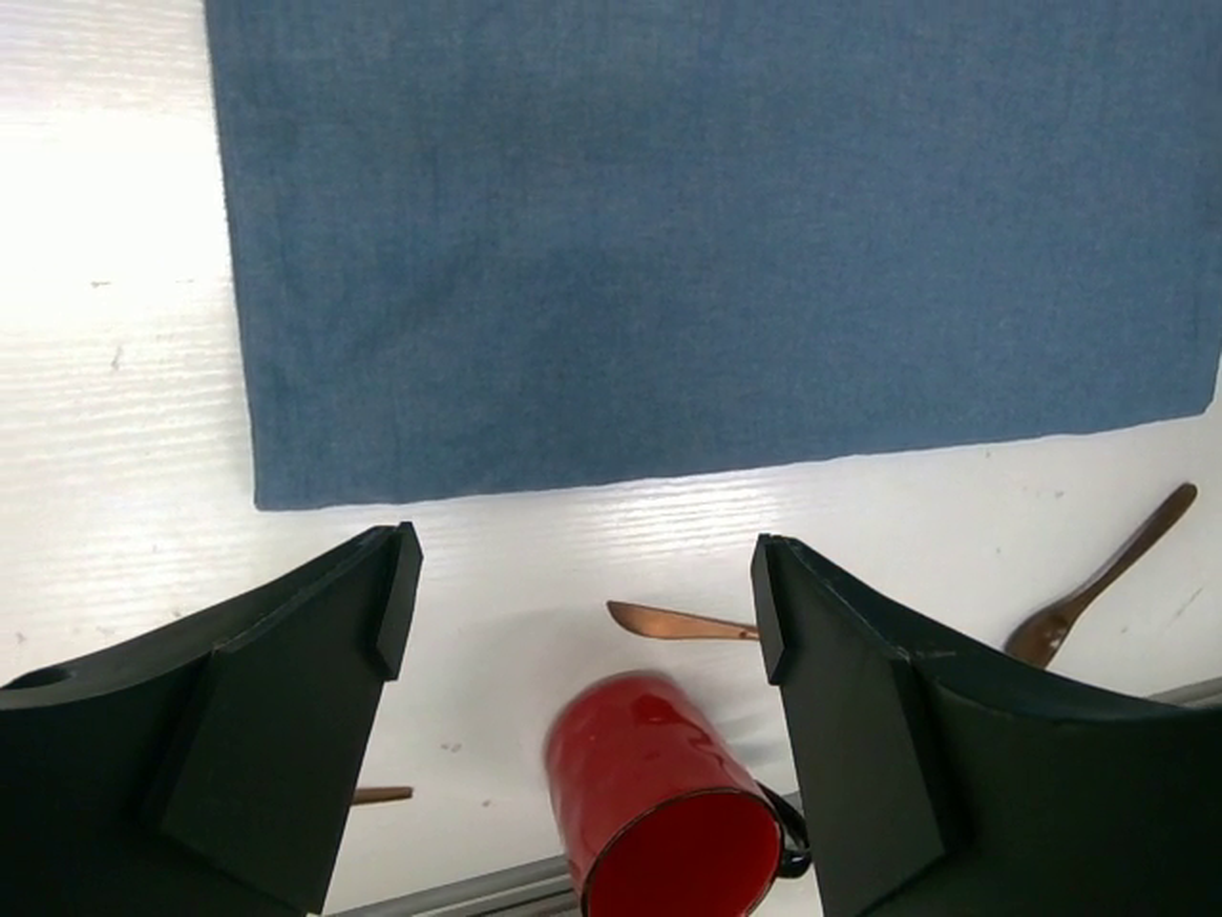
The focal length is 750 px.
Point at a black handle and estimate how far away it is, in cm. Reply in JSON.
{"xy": [791, 868], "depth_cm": 34.0}
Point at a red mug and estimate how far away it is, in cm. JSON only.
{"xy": [669, 826], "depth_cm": 35.2}
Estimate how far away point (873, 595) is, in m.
0.109
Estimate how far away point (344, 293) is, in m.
0.263
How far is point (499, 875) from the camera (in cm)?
38.1
